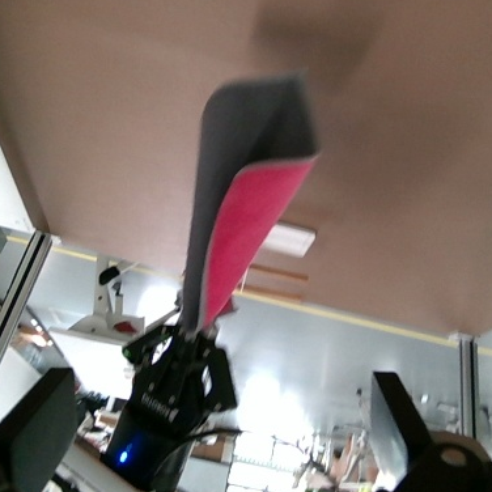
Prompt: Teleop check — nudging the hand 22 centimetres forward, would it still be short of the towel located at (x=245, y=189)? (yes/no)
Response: Yes

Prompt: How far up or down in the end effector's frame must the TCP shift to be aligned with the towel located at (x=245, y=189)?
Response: Up 3.2 centimetres

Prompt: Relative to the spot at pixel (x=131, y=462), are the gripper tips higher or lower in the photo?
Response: Higher

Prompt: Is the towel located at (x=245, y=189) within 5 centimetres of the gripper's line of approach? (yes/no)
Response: Yes

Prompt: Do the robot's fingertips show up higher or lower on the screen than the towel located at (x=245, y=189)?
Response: Lower

